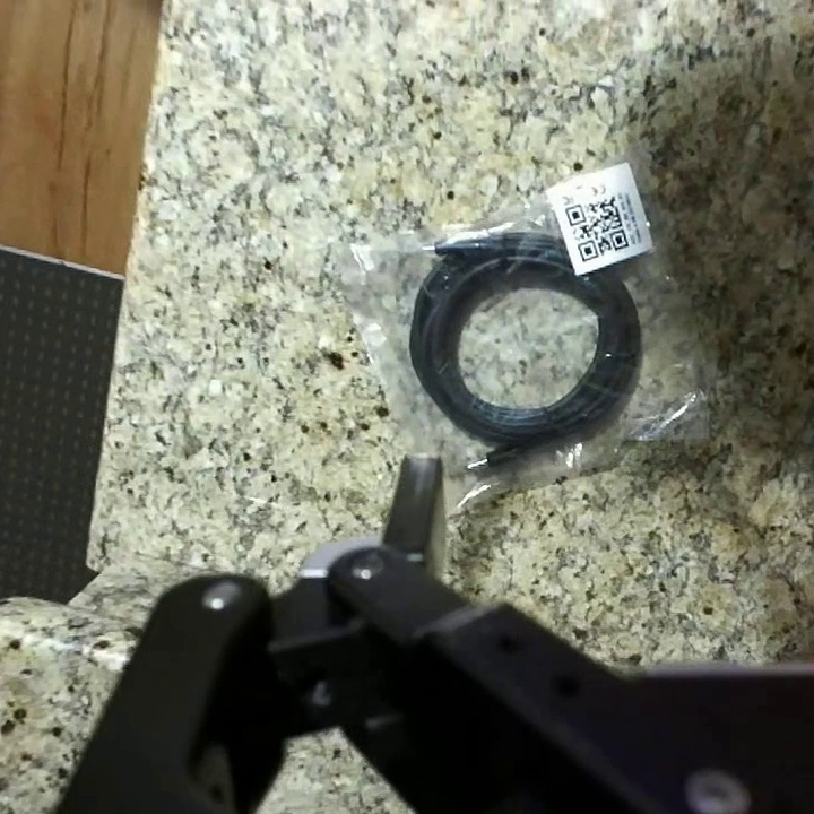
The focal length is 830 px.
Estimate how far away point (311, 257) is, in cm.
49.2
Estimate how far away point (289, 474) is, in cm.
52.4
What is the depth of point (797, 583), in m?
0.539
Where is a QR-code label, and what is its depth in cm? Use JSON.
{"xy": [596, 201], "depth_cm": 46.3}
